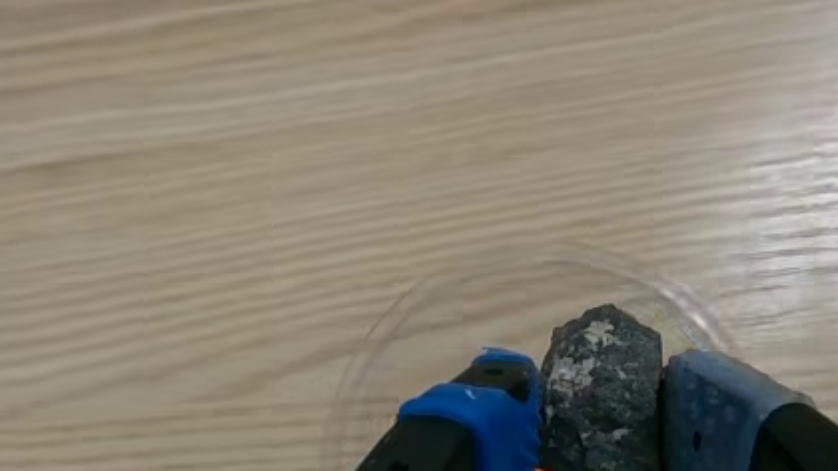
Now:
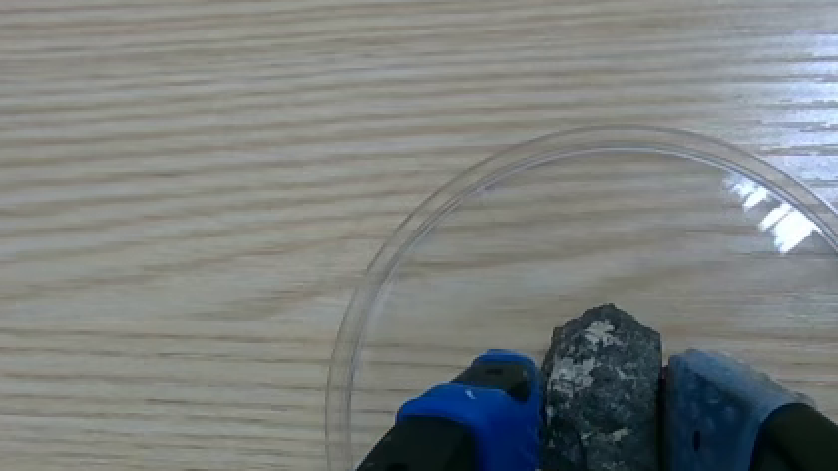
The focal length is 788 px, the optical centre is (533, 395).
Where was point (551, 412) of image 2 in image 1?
moved
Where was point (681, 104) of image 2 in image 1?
[542, 207]
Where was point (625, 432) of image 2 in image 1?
moved
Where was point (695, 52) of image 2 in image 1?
[548, 171]
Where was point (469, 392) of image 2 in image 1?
on the gripper
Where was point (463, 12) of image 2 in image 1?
[382, 162]
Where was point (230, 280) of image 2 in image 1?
[223, 370]
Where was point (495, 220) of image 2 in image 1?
[416, 304]
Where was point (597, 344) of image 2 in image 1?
moved
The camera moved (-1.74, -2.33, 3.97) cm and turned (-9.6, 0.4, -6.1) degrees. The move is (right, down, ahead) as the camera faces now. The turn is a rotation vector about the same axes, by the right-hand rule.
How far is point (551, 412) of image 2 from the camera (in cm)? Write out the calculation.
Same point in image 1: it moved, so can't triangulate
Depth by eye ≈ 13.8 cm
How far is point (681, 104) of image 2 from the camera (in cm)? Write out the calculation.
Same point in image 1: (542, 207)
Lens distortion: small
Without the rotation = (542, 207) rotated by (9.6, -0.4, 6.1) degrees = (565, 62)
Disparity in x = 565 - 681 = -116 px
Pixels from centre = 565 - 533 = 32 px
Depth = (focal length × move right - pixels from centre × move ahead) / disparity = (788 × (-1.74) - 32 × 3.97) / (-116) = (-1371.12 - 127.04) / (-116) = -1498.16 / (-116) = 12.9 cm
